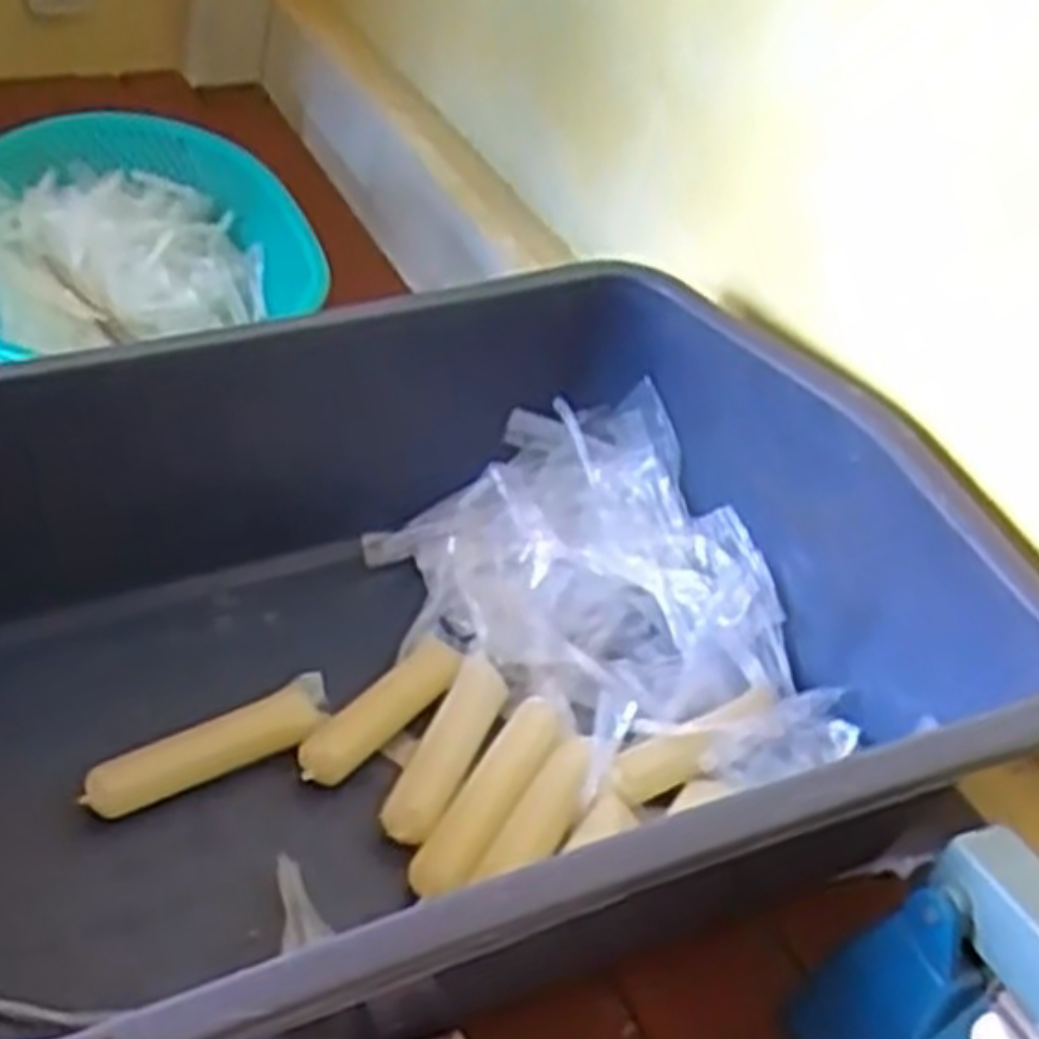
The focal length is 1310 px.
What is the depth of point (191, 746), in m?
0.61
